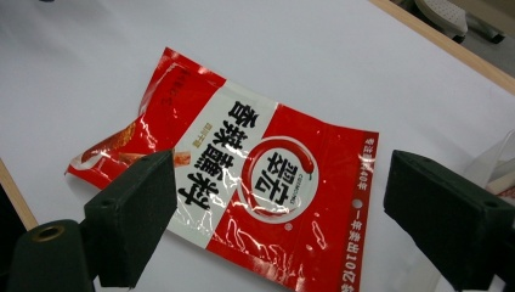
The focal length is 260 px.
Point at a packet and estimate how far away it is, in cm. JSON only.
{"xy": [273, 167], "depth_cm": 22.4}
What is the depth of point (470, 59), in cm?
41.8
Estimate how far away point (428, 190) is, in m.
0.075
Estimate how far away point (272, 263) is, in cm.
17.8
